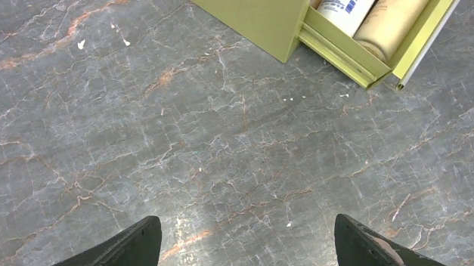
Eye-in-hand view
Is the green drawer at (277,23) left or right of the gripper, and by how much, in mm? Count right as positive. 28
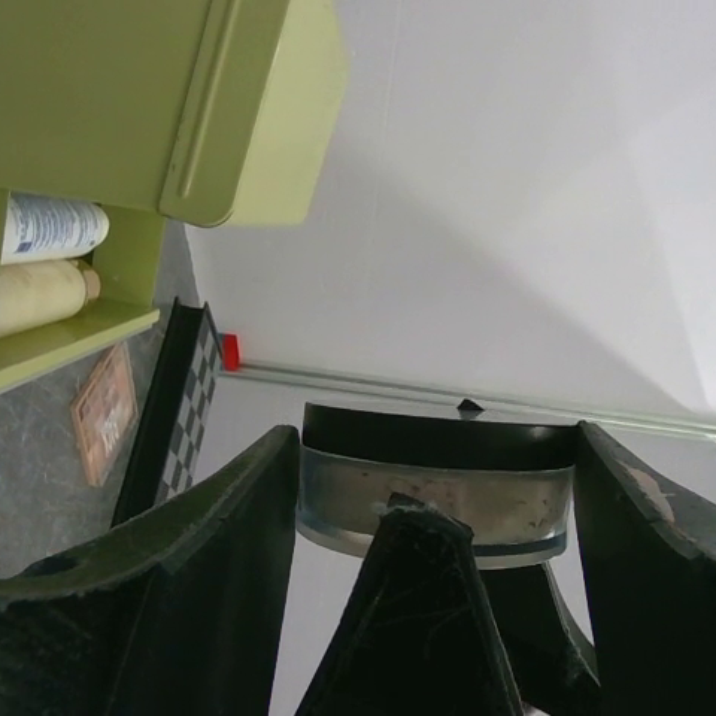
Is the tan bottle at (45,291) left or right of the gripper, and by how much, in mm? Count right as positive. -236
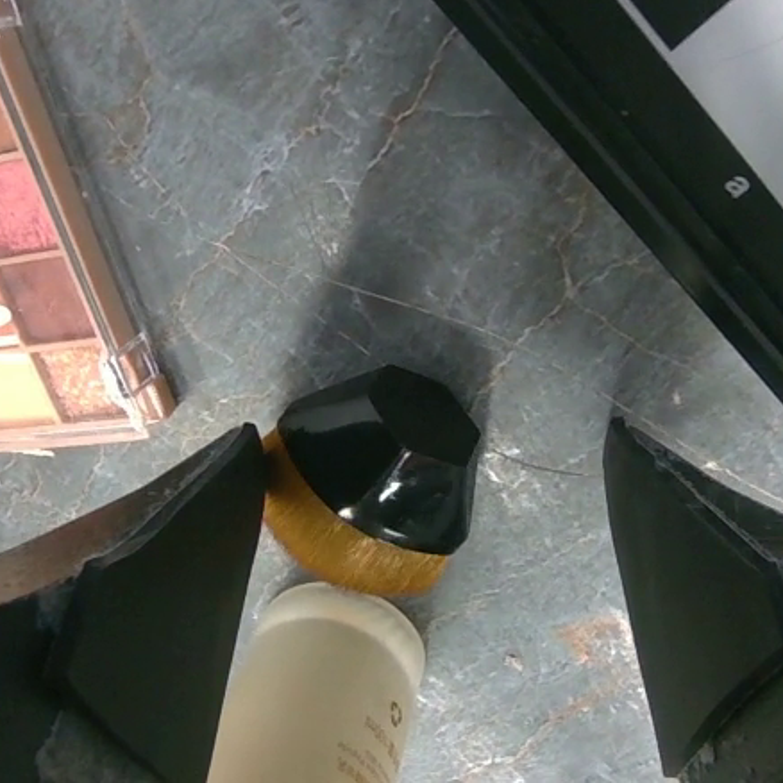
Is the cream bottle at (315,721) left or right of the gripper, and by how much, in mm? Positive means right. -24
